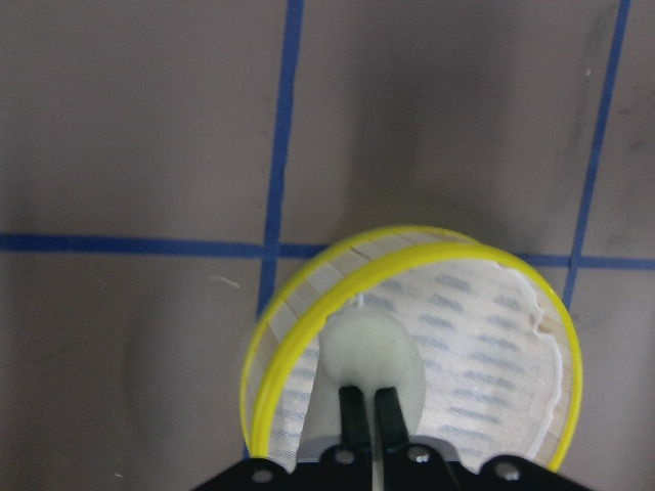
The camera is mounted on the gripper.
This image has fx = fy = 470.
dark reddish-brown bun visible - no
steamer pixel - column 481, row 338
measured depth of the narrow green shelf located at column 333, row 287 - not found
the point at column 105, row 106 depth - 27.2 centimeters
